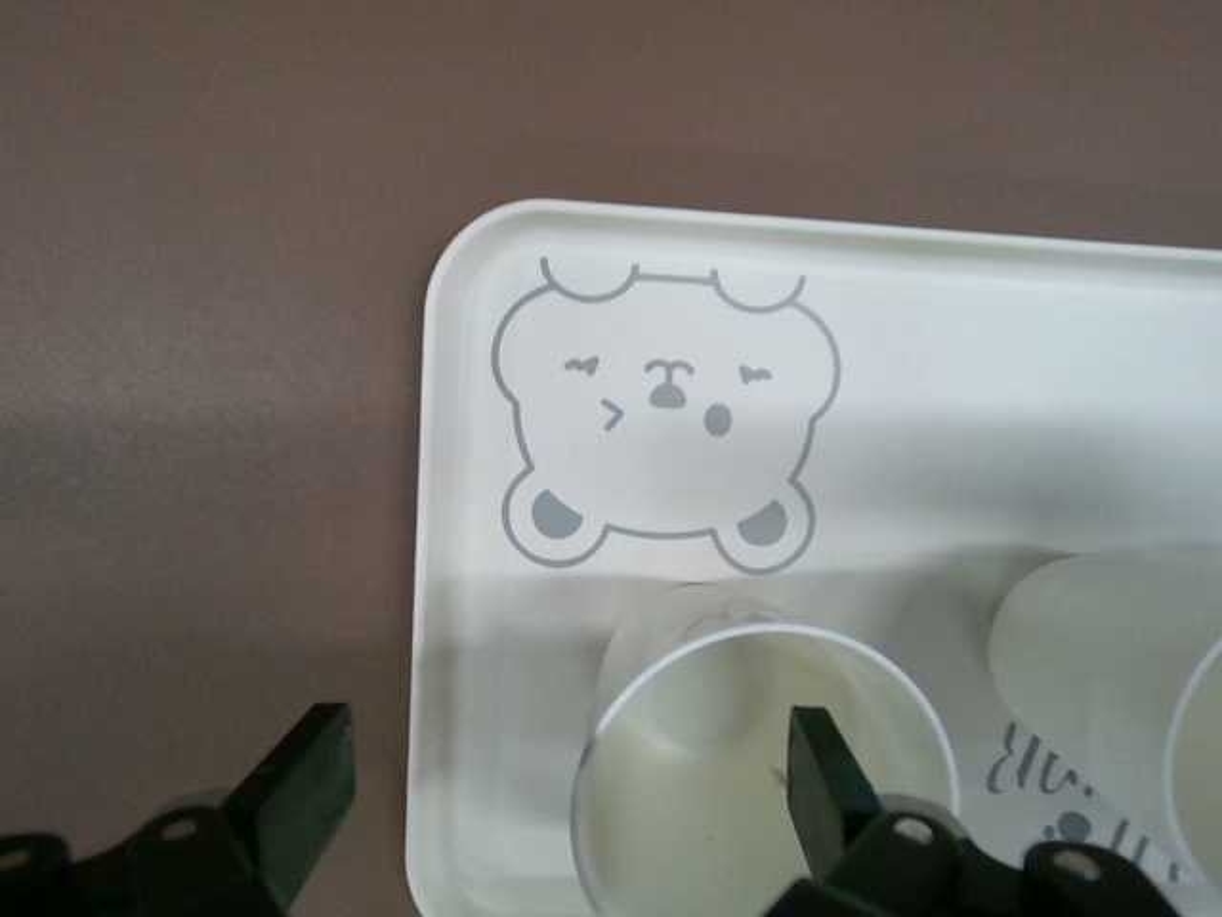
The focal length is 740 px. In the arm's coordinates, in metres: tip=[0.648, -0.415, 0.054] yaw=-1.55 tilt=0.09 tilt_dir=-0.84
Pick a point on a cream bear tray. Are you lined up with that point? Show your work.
Cream bear tray: pixel (850, 425)
Where the gripper would land: (570, 746)
Offset right in the picture ≈ 0.086 m
Offset up in the picture ≈ 0.072 m
Picture right, in the arm's axes = (cos(yaw), sin(yaw)) = (cos(-1.55), sin(-1.55)) = (0.021, -1.000)
Picture up, in the arm's axes = (-sin(yaw), cos(yaw)) = (1.000, 0.021)
Move = offset right × picture right + offset up × picture up = 0.086 × (0.021, -1.000) + 0.072 × (1.000, 0.021) = (0.074, -0.084) m
New position = tip + move = (0.648, -0.415) + (0.074, -0.084) = (0.722, -0.499) m
Length of the move = √(0.074² + (-0.084)²) = 0.112 m
Lined up (within 0.02 m)? 0.112 ≥ 0.02, so no
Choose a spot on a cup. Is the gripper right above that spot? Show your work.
Cup: pixel (680, 812)
Where the gripper would land: (570, 746)
Offset right in the picture ≈ 0.029 m
Offset up in the picture ≈ -0.035 m
Picture right, in the arm's axes = (cos(yaw), sin(yaw)) = (cos(-1.55), sin(-1.55)) = (0.021, -1.000)
Picture up, in the arm's axes = (-sin(yaw), cos(yaw)) = (1.000, 0.021)
Move = offset right × picture right + offset up × picture up = 0.029 × (0.021, -1.000) + (-0.035) × (1.000, 0.021) = (-0.034, -0.030) m
New position = tip + move = (0.648, -0.415) + (-0.034, -0.030) = (0.614, -0.445) m
Length of the move = √((-0.034)² + (-0.030)²) = 0.045 m
Lined up (within 0.02 m)? 0.045 ≥ 0.02, so no
